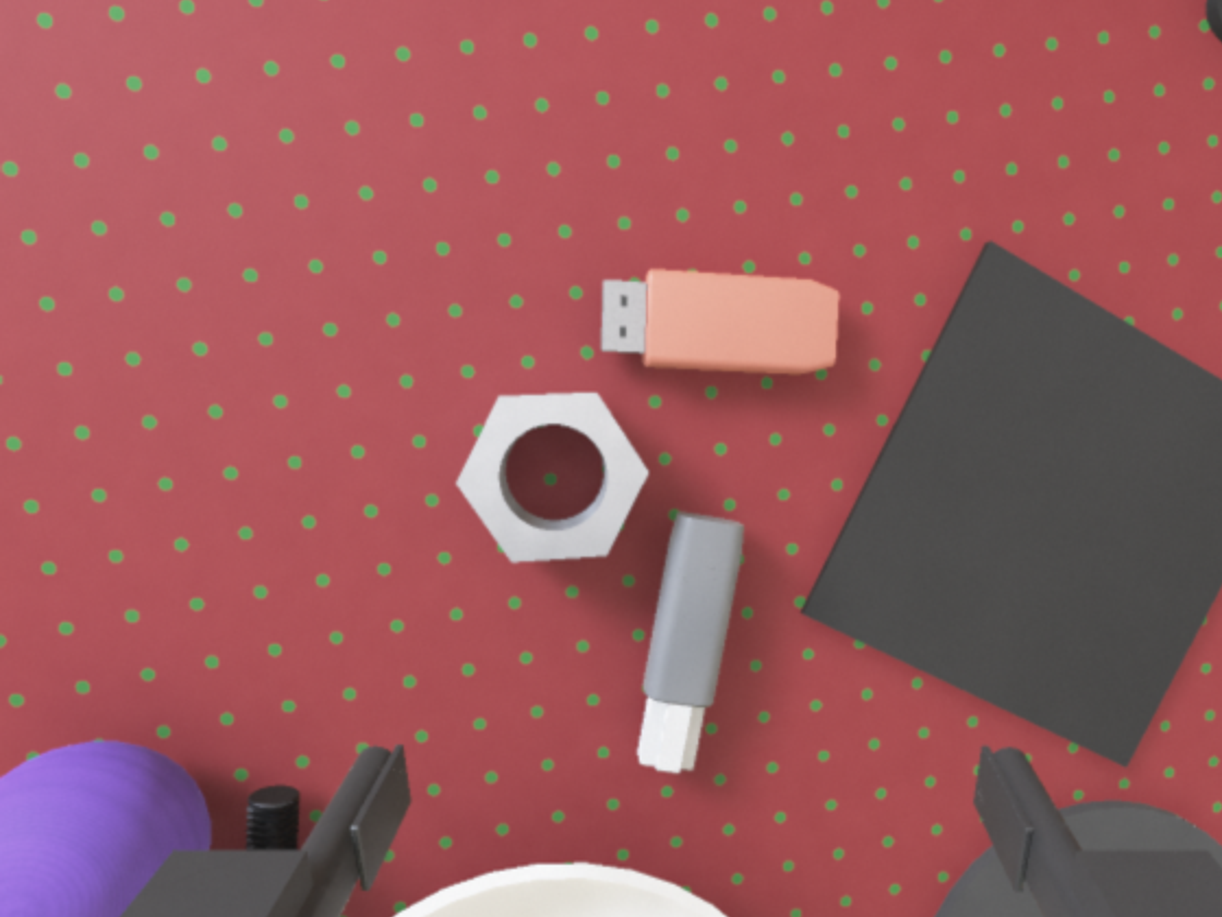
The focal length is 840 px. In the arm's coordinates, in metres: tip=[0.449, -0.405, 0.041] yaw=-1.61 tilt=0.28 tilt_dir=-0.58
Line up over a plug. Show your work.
Plug: pixel (688, 636)
Where the gripper would land: (661, 682)
Gap right in the image: about 0.006 m
Gap up in the image: about 0.010 m
Image right, in the arm's axes = (cos(yaw), sin(yaw)) = (cos(-1.61), sin(-1.61)) = (-0.039, -0.999)
Image up, in the arm's axes = (-sin(yaw), cos(yaw)) = (0.999, -0.039)
Move = gap right * image right + gap up * image up = 0.006 * (-0.039, -0.999) + 0.010 * (0.999, -0.039) = (0.010, -0.006) m
New position = tip + move = (0.449, -0.405) + (0.010, -0.006) = (0.459, -0.411) m
Distance to move = sqrt(0.010^2 + (-0.006)^2) = 0.012 m
Already lined up (within 0.02 m)? 0.012 < 0.02, so yes
